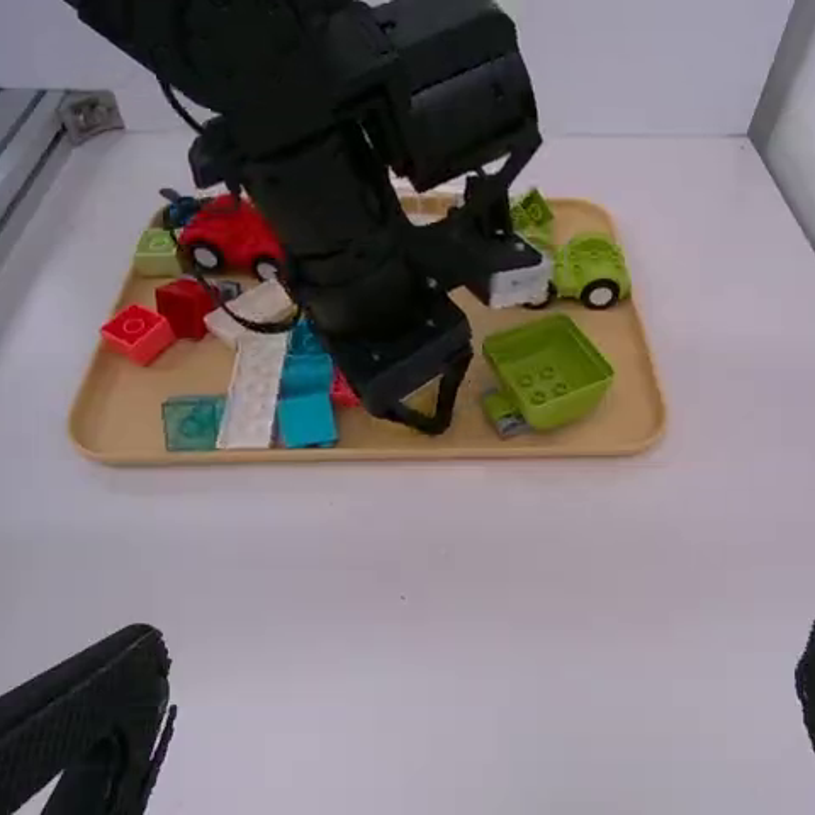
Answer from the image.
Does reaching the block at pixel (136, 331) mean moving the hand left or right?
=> Pretty sure it's left.
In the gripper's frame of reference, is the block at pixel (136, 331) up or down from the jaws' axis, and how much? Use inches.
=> Go 2.7 inches down.
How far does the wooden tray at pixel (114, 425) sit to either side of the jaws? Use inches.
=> Roughly 9.4 inches to the left.
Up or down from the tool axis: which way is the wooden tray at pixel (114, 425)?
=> It's down in the gripper's frame.
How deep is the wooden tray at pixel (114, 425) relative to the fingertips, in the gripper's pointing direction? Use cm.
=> Estimated 30.5 centimeters.
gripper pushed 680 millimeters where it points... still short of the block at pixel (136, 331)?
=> nope
